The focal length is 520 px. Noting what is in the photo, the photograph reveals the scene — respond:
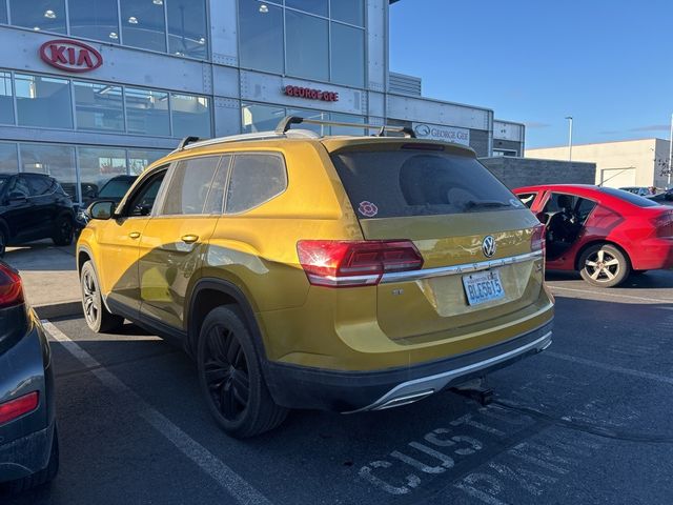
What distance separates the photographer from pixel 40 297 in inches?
263

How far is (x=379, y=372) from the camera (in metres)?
2.52

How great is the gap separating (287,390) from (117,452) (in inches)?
47.9

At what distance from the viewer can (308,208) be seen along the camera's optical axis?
2.77m

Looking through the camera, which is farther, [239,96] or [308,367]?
[239,96]

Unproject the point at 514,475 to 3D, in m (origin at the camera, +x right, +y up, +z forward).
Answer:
(0.96, -1.19, 2.80)

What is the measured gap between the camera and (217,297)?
333 centimetres

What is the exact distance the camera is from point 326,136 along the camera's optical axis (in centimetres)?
315

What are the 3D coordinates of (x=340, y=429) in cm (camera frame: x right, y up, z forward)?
(2, -115, 338)

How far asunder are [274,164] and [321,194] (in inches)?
21.0

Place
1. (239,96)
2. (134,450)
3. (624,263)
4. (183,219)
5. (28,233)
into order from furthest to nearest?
(239,96) > (28,233) > (624,263) > (183,219) > (134,450)

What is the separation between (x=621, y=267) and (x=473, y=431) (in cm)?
546

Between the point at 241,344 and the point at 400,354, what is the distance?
0.96m

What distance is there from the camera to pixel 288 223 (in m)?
2.81

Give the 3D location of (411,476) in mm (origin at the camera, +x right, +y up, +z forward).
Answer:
(406, -1205, 2809)

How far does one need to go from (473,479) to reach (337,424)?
1005 millimetres

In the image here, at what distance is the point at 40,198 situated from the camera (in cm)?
1129

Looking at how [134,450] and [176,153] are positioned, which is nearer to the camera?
[134,450]

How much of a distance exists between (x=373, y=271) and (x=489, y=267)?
82cm

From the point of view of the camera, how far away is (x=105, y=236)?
16.1 ft

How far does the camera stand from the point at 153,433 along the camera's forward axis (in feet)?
11.0

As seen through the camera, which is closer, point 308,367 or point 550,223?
point 308,367

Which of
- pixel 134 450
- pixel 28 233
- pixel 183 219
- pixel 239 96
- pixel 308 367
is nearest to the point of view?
pixel 308 367
